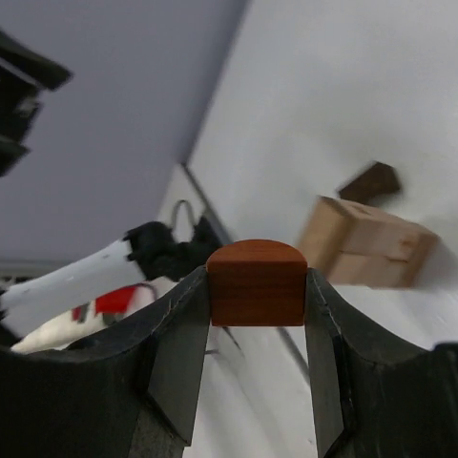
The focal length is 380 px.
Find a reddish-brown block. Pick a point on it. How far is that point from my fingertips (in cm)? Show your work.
Where the fingertips would meet: pixel (258, 273), depth ~ 14.9 cm
Reddish-brown block: pixel (257, 277), depth ~ 13.3 cm
Forward = object depth - fingertip depth = 13.3 - 14.9 = -1.6 cm
Right of the fingertips ~ 0.0 cm
Down from the fingertips ~ -0.1 cm
Distance = sqrt(forward**2 + right**2 + down**2) = sqrt((-1.6)**2 + 0.0**2 + (-0.1)**2) = 1.6 cm
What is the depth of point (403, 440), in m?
0.04
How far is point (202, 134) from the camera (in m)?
0.76
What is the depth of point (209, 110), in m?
0.74
